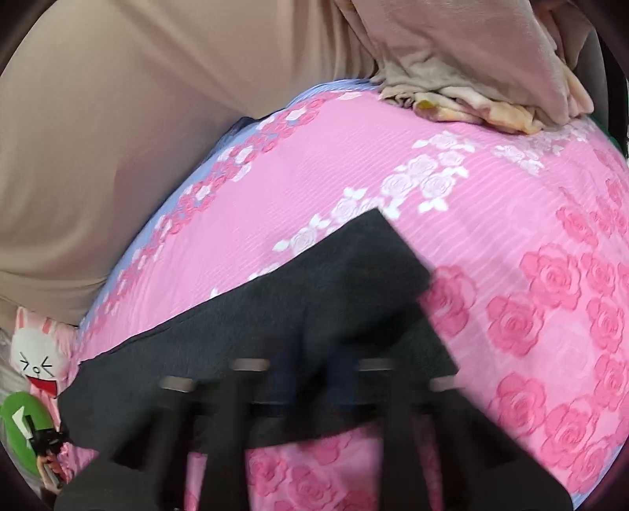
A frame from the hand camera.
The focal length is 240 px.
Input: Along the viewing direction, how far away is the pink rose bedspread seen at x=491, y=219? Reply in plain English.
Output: 11.8 cm.
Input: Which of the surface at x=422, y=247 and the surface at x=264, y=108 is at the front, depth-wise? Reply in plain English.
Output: The surface at x=422, y=247 is nearer the lens.
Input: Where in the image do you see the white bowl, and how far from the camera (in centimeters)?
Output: No white bowl in view, so I can't say.
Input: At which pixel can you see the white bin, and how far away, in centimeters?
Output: The camera can't see the white bin from here.
